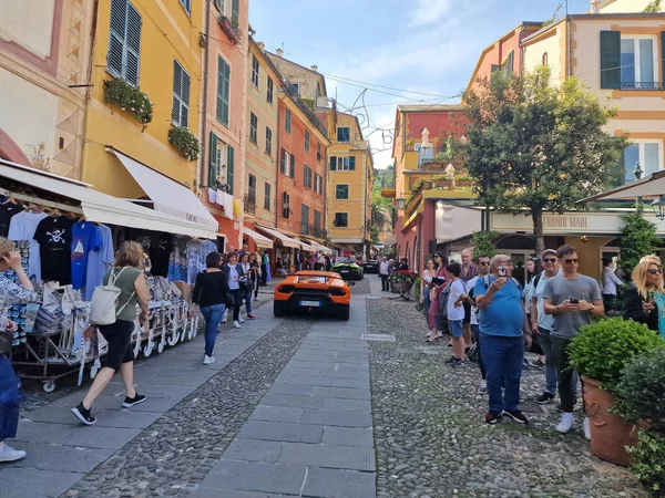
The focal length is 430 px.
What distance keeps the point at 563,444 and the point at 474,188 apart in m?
10.00

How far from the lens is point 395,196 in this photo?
32906 mm

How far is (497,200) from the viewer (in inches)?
472

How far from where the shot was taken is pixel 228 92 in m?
16.1

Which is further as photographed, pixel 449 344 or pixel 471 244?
pixel 471 244

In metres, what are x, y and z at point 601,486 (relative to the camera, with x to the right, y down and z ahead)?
(1.93, 1.70, 3.11)

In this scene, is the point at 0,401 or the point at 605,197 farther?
the point at 605,197

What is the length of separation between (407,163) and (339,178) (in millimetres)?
14273

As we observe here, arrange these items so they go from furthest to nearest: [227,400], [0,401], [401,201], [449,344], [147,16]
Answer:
[401,201] → [147,16] → [449,344] → [227,400] → [0,401]

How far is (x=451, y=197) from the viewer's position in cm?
1631

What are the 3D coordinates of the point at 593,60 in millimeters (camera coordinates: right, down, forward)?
(9120, -6603, 15156)

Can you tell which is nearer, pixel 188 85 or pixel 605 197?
pixel 605 197

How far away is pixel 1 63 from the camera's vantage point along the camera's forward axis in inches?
248

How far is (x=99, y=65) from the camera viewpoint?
8.47m

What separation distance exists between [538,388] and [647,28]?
51.5ft

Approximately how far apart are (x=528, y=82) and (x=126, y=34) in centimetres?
1018

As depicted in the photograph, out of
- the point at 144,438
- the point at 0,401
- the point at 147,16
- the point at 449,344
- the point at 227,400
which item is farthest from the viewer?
the point at 147,16

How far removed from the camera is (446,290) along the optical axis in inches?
289

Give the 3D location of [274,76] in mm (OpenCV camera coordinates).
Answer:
(-3205, -9493, 23891)

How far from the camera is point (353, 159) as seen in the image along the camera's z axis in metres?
43.2

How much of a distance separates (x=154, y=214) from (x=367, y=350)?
14.0ft

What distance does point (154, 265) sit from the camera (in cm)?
852

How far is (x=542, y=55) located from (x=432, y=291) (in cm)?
1296
